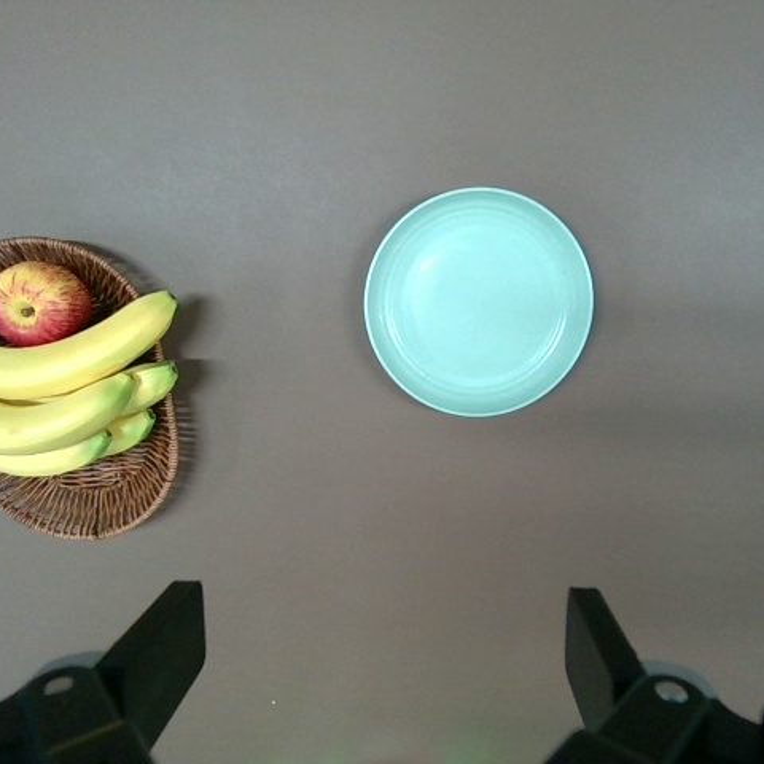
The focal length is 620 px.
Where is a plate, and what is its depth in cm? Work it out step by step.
Position in the image: (478, 293)
Endpoints: (479, 188), (479, 416)
Apparent size = 416 - 188 = 228 px
Actual size ≈ 19.8 cm
Distance from the camera = focal length · actual size / apparent size = 620 · 19.8 / 228 = 53.8 cm
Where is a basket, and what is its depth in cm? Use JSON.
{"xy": [107, 497], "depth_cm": 59.3}
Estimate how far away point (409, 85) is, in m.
0.519
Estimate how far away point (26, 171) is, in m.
0.539
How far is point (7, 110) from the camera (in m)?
0.528
